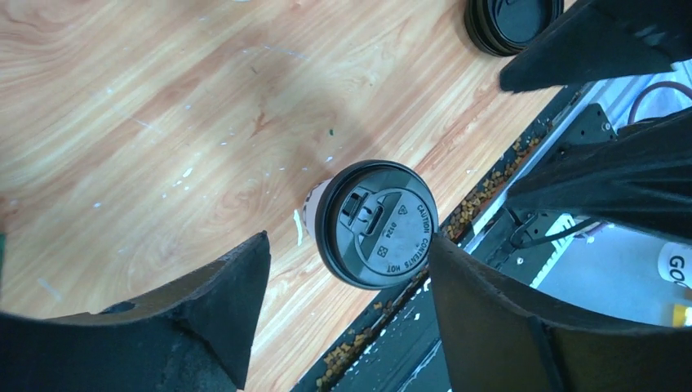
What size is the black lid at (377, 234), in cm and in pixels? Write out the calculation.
Actual size: about 8.4 cm
Opposite edges: (377, 161), (377, 288)
Size in pixels = 288 - 161 = 127 px
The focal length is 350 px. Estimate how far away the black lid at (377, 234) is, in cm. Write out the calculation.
Depth = focal length * actual size / size in pixels = 350 * 8.4 / 127 = 23.1 cm
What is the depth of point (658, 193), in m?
0.116
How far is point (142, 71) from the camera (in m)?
0.279
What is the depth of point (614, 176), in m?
0.113
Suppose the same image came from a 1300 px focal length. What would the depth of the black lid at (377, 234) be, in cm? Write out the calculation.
Depth = focal length * actual size / size in pixels = 1300 * 8.4 / 127 = 86.0 cm
